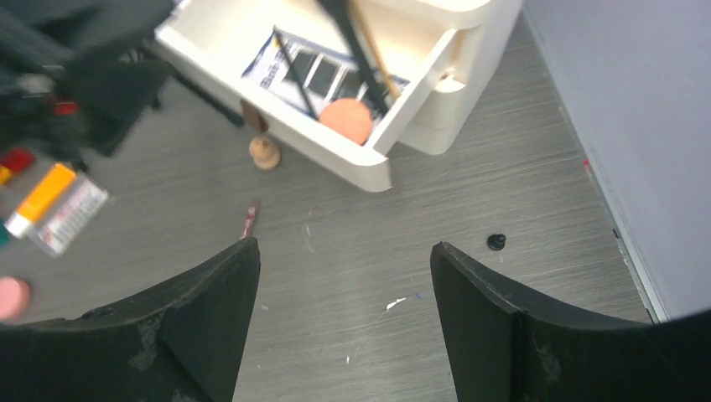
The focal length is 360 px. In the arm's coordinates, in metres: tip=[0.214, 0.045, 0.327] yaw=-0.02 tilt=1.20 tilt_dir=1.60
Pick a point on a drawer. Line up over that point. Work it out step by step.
Drawer: pixel (331, 157)
Going straight down, the gripper lands at: (378, 300)
Offset right in the image ≈ -0.028 m
Offset up in the image ≈ 0.105 m
Image right, in the arm's axes = (cos(yaw), sin(yaw)) = (cos(-0.02), sin(-0.02)) = (1.000, -0.020)
Image up, in the arm's axes = (-sin(yaw), cos(yaw)) = (0.020, 1.000)
Move = offset right × image right + offset up × image up = -0.028 × (1.000, -0.020) + 0.105 × (0.020, 1.000) = (-0.026, 0.106) m
Goal = tip + move = (0.214, 0.045) + (-0.026, 0.106) = (0.188, 0.151) m
Distance to move = √((-0.026)² + 0.106²) = 0.109 m
Lined up to begin with (within 0.02 m)? 0.109 ≥ 0.02, so no
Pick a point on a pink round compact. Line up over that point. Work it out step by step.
Pink round compact: pixel (346, 119)
Going straight down, the gripper lands at: (378, 300)
Offset right in the image ≈ -0.018 m
Offset up in the image ≈ 0.155 m
Image right, in the arm's axes = (cos(yaw), sin(yaw)) = (cos(-0.02), sin(-0.02)) = (1.000, -0.020)
Image up, in the arm's axes = (-sin(yaw), cos(yaw)) = (0.020, 1.000)
Move = offset right × image right + offset up × image up = -0.018 × (1.000, -0.020) + 0.155 × (0.020, 1.000) = (-0.015, 0.155) m
Goal = tip + move = (0.214, 0.045) + (-0.015, 0.155) = (0.199, 0.200) m
Distance to move = √((-0.015)² + 0.155²) = 0.156 m
Lined up to begin with (within 0.02 m)? 0.156 ≥ 0.02, so no
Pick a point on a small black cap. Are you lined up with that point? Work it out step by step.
Small black cap: pixel (496, 242)
Going straight down, the gripper lands at: (378, 300)
Offset right in the image ≈ 0.149 m
Offset up in the image ≈ 0.067 m
Image right, in the arm's axes = (cos(yaw), sin(yaw)) = (cos(-0.02), sin(-0.02)) = (1.000, -0.020)
Image up, in the arm's axes = (-sin(yaw), cos(yaw)) = (0.020, 1.000)
Move = offset right × image right + offset up × image up = 0.149 × (1.000, -0.020) + 0.067 × (0.020, 1.000) = (0.150, 0.064) m
Goal = tip + move = (0.214, 0.045) + (0.150, 0.064) = (0.364, 0.109) m
Distance to move = √(0.150² + 0.064²) = 0.163 m
Lined up (within 0.02 m)? 0.163 ≥ 0.02, so no
